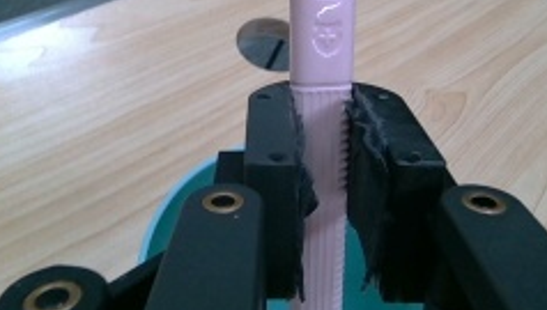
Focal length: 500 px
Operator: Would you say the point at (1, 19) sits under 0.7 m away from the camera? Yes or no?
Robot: no
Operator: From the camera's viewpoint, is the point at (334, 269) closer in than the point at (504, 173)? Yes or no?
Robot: yes
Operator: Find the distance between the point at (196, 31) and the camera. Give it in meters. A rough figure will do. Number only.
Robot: 0.32
